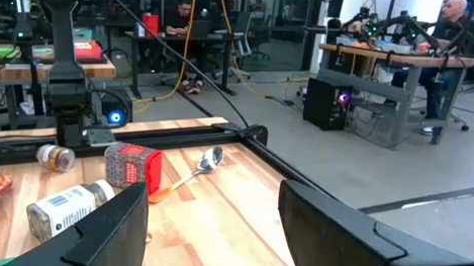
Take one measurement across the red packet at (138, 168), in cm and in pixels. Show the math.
Physical size ≈ 9.2 cm
Endpoints: (105, 162), (161, 173)
Size in pixels = √((161 − 105)² + (173 − 162)²) = 57 px
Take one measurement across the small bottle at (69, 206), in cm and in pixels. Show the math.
Physical size ≈ 11.4 cm
Endpoints: (29, 227), (110, 186)
Size in pixels = √((110 − 29)² + (227 − 186)²) = 91 px
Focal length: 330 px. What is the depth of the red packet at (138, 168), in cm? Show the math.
Distance = focal length × physical size / size in pixels = 330 × 9.2 / 57 = 53.3 cm
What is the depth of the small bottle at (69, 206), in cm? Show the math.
Distance = focal length × physical size / size in pixels = 330 × 11.4 / 91 = 41.3 cm
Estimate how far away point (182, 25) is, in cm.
430.2
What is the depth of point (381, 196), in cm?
227.8
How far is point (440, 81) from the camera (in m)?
3.03
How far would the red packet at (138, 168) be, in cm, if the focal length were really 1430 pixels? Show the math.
Distance = focal length × physical size / size in pixels = 1430 × 9.2 / 57 = 230.8 cm
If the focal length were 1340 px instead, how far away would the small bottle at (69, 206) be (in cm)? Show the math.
Distance = focal length × physical size / size in pixels = 1340 × 11.4 / 91 = 167.9 cm
